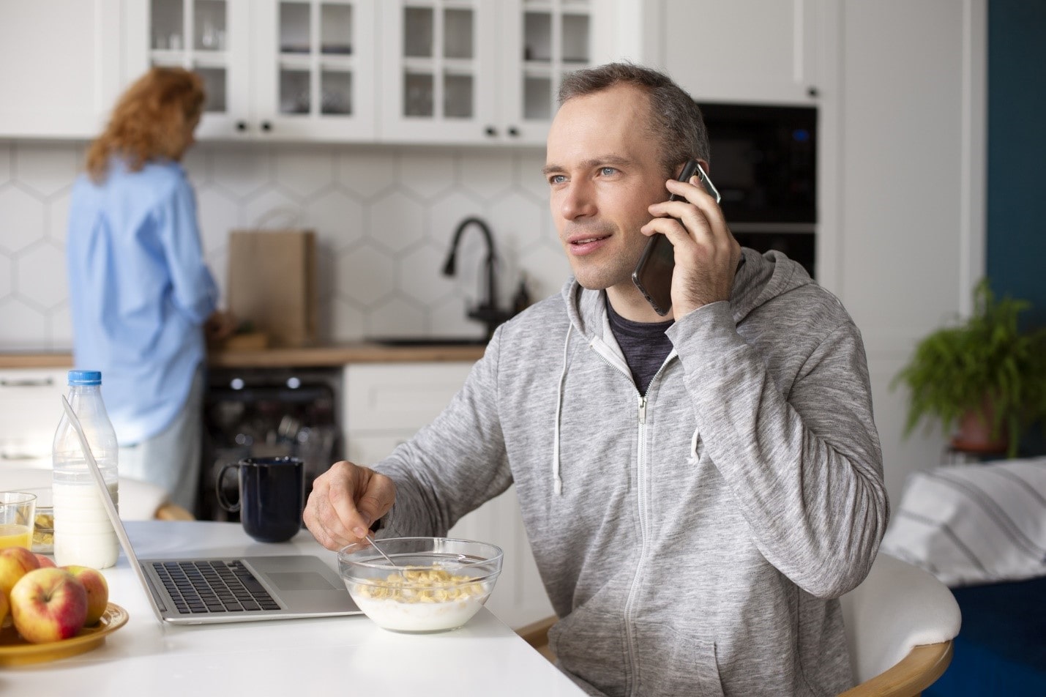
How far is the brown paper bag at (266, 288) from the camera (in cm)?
345.9
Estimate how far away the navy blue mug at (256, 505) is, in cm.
139.2
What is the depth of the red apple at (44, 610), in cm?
92.5
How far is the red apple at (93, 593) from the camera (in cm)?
97.7
